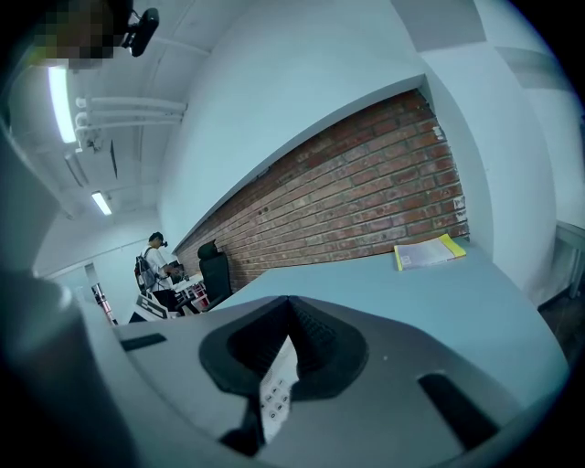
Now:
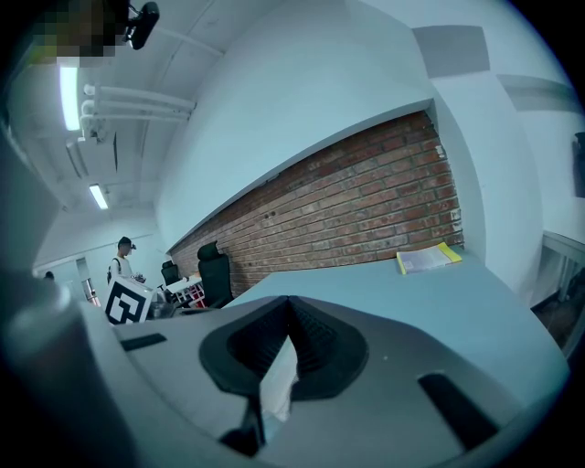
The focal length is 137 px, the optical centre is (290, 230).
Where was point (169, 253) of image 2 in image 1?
[175, 253]
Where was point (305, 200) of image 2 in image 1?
[296, 194]
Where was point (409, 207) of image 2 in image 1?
[407, 196]
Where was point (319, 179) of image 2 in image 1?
[309, 171]
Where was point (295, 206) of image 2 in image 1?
[287, 200]
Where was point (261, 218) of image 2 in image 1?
[255, 214]
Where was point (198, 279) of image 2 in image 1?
[200, 277]
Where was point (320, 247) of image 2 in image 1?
[313, 242]
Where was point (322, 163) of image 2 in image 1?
[310, 153]
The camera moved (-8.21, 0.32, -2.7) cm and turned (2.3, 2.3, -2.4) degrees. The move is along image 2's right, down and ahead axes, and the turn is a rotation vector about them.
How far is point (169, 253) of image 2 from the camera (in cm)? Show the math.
Same point in image 1: (175, 253)
Lens distortion: too large to triangulate
Estimated depth: about 325.9 cm
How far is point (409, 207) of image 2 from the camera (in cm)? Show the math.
Same point in image 1: (407, 196)
Lens distortion: too large to triangulate
Estimated depth: about 54.2 cm
